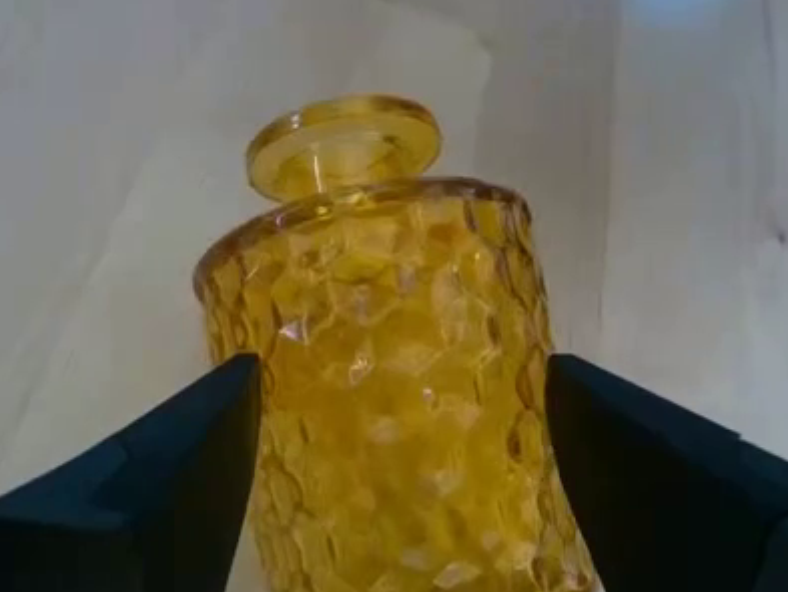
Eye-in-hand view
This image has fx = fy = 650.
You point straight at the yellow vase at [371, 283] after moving 0.5 centimeters left and 1.7 centimeters up.
